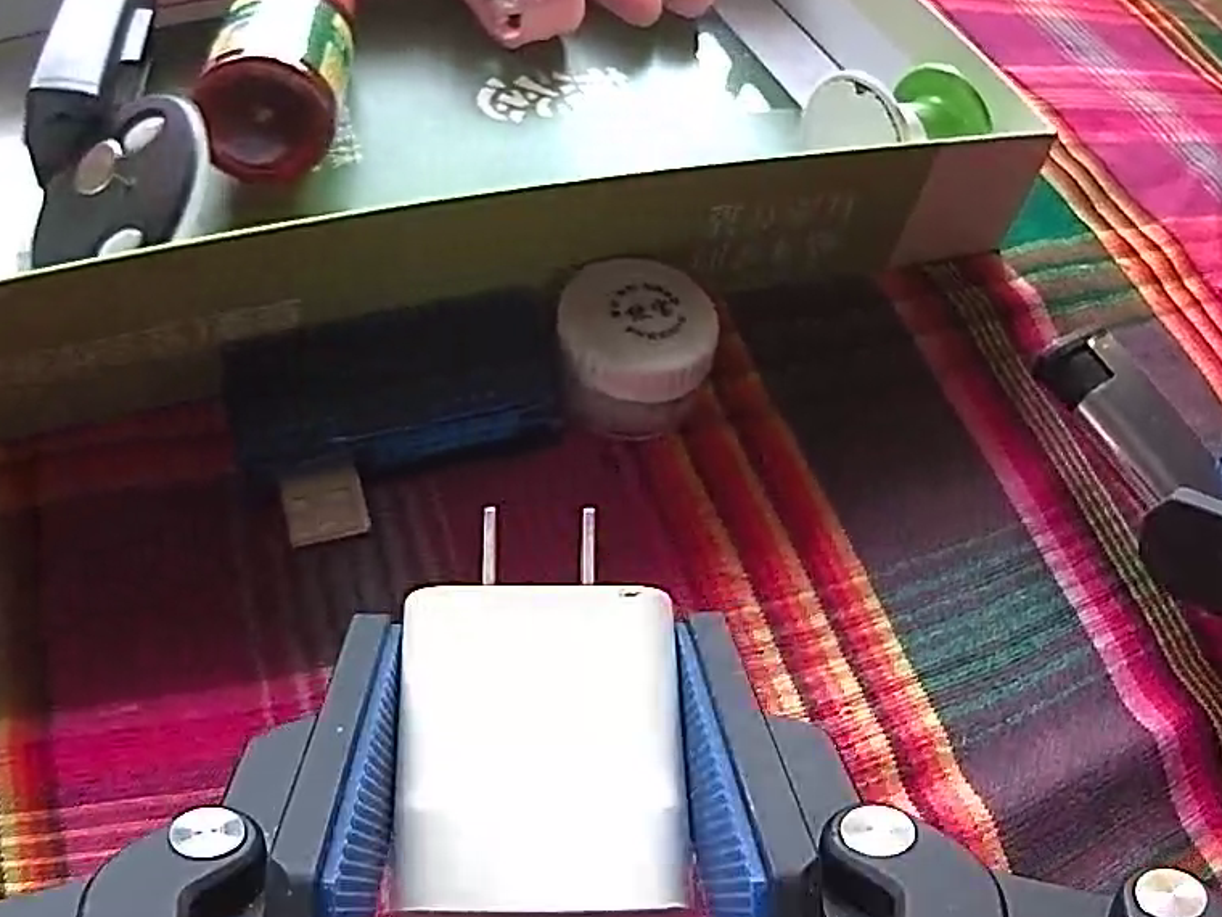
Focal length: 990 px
For the lighter to be centred across the width of the image, it must move to the left.
From the camera's view, relative to the lighter, the small white jar is on the left.
The lighter is placed, relative to the white plug, to the right in this shot.
The green box at pixel (405, 261), when compared with the small white jar in the photo, sits on the left.
